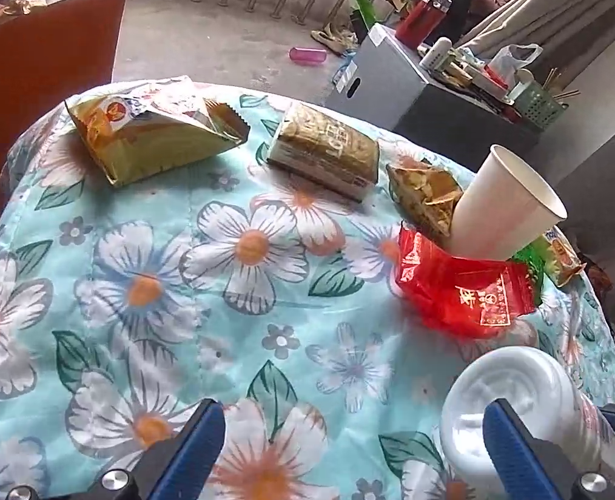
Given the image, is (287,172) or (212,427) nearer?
(212,427)

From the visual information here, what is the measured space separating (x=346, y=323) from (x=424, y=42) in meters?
1.159

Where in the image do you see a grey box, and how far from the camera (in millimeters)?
(386, 77), 918 millimeters

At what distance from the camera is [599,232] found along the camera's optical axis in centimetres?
135.6

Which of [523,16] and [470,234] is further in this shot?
[523,16]

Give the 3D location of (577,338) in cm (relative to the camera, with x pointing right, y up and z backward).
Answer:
(27.2, -8.1, -29.7)

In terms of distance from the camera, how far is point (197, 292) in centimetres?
16.9

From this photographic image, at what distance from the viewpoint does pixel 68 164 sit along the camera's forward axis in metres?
0.182

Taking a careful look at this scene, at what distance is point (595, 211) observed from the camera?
1263 mm

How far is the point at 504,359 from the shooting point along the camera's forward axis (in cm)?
14.0

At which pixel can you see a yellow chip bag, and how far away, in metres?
(150,138), 0.188 metres

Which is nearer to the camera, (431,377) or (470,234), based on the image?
(431,377)

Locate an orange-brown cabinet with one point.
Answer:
(16, 83)

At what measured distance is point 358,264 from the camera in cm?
21.7

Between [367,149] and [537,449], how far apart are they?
0.729ft

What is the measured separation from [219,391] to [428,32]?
1068mm

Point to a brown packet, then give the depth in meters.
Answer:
(325, 150), 0.237 meters

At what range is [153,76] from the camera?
3.508 feet

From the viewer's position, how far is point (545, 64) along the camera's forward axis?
36.96 inches

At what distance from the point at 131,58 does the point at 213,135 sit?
122.8cm

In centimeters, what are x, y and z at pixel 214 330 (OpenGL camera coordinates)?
(-4.3, -3.5, -16.3)
